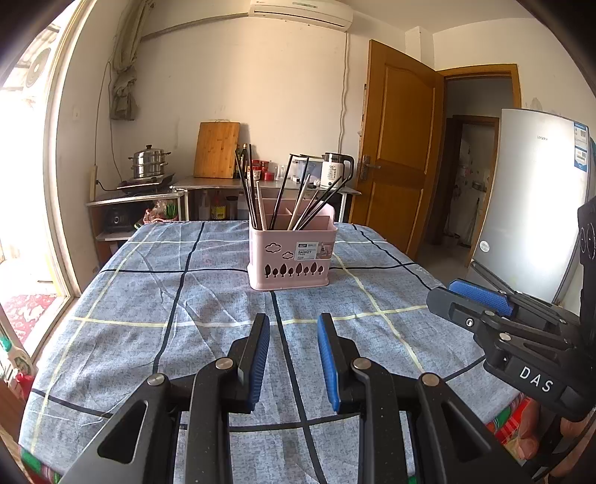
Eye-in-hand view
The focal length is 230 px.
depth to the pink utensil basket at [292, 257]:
39 centimetres
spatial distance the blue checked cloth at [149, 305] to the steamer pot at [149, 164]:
131 centimetres
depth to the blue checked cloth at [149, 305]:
31 centimetres
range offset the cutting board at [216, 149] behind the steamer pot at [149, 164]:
31 centimetres
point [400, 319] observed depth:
35 centimetres
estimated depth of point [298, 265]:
40 centimetres
